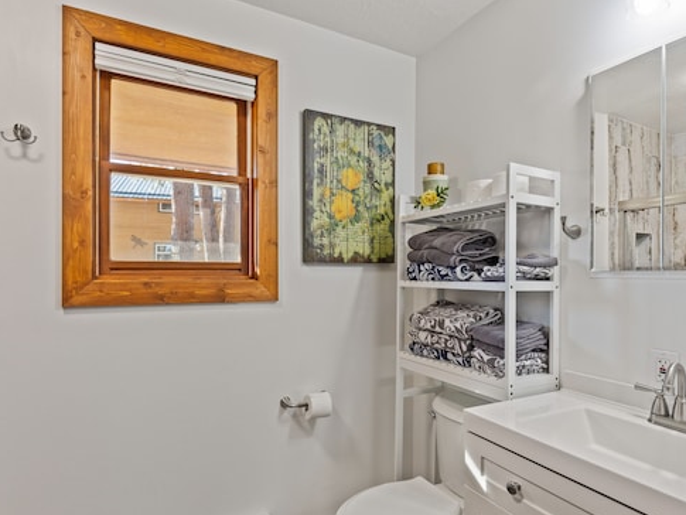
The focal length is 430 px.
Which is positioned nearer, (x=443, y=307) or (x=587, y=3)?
(x=587, y=3)

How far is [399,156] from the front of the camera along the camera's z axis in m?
2.26

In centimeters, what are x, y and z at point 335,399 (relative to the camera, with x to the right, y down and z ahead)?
(-3, 68, 205)

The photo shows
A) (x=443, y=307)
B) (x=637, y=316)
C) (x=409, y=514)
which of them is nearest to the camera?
(x=637, y=316)

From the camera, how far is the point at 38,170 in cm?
152

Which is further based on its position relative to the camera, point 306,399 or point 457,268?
point 306,399

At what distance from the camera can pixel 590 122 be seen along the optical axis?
4.74 ft

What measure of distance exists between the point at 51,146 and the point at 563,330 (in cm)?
193

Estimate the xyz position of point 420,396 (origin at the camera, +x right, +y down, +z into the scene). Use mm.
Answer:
(398, 712, 2173)

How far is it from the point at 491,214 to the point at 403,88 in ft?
3.03

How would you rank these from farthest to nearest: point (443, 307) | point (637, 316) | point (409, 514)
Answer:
point (443, 307) → point (409, 514) → point (637, 316)

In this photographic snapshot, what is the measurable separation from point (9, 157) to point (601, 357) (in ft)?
6.87

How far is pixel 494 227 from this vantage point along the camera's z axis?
1.83 metres

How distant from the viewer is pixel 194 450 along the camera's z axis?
173cm

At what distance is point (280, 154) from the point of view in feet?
6.37

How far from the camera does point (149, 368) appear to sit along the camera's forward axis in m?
1.67

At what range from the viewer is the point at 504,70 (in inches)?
70.6

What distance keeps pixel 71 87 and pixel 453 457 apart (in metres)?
1.99

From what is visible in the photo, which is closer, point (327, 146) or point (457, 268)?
point (457, 268)

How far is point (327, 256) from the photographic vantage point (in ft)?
6.64

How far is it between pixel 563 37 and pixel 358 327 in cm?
146

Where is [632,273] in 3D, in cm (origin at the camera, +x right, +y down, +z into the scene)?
(89, 5, 130)

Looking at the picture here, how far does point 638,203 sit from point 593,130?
0.30m
